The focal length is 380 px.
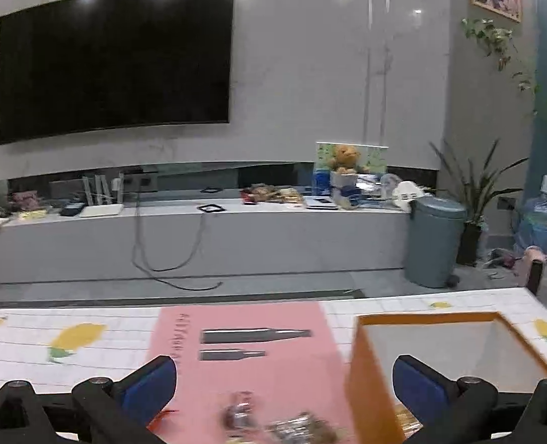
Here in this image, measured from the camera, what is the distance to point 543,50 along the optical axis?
173.7 cm

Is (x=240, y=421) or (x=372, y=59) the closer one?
(x=240, y=421)

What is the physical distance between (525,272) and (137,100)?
1946mm

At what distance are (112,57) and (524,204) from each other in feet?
8.069

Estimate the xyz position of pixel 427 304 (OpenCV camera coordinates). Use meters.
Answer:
(0.295, 0.152, 0.664)

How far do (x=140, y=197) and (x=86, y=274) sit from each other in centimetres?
44.4

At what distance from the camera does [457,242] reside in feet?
5.139

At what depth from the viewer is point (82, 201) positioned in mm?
1646

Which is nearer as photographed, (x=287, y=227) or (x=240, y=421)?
(x=240, y=421)

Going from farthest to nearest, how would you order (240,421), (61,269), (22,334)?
(61,269), (22,334), (240,421)

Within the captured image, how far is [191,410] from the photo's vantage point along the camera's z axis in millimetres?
404

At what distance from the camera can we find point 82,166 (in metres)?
1.648

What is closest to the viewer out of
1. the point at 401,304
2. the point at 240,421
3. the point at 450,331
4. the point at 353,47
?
the point at 240,421

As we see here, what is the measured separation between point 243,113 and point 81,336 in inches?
53.62

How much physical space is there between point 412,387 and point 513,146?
2.346m

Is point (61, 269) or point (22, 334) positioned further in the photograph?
point (61, 269)

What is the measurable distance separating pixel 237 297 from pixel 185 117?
0.808 metres

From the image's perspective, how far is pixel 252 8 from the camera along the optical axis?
1.545 meters

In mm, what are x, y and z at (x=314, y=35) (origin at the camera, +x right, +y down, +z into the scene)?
(185, -896, 1629)

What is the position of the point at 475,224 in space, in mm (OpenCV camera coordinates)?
(1084, -16, 1824)

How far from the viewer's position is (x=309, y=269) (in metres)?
1.696

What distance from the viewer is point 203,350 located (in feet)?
1.711

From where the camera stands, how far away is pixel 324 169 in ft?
5.975
